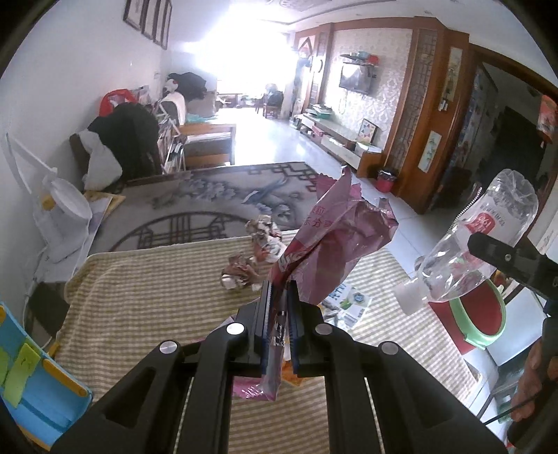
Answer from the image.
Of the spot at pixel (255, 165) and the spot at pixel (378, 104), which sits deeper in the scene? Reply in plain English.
The spot at pixel (378, 104) sits farther back.
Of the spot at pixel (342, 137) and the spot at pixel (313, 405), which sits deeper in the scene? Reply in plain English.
The spot at pixel (342, 137) sits farther back.
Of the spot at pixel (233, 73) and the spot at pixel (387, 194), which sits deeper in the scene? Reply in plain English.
The spot at pixel (233, 73) sits farther back.
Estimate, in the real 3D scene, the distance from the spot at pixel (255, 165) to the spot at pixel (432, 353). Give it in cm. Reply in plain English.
Roughly 73cm in a straight line.
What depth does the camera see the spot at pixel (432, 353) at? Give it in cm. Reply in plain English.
Close to 27cm.
